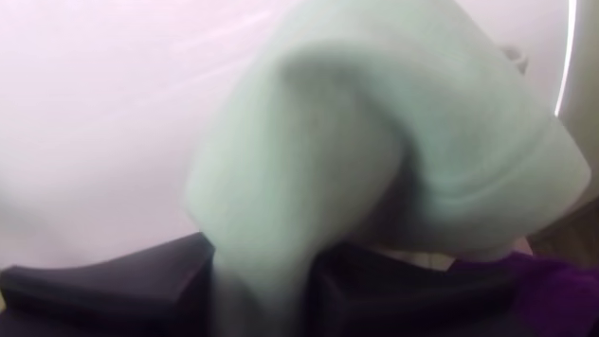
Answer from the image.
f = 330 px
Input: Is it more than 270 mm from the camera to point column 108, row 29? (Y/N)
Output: Y
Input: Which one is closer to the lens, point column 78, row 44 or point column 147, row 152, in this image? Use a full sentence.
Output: When point column 78, row 44 and point column 147, row 152 are compared by distance to the camera, the closer is point column 78, row 44.
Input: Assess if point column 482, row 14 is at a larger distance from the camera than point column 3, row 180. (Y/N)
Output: N
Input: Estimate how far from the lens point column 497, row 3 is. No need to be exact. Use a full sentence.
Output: The distance between the lens and point column 497, row 3 is 406 mm.
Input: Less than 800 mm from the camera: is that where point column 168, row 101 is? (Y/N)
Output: Y
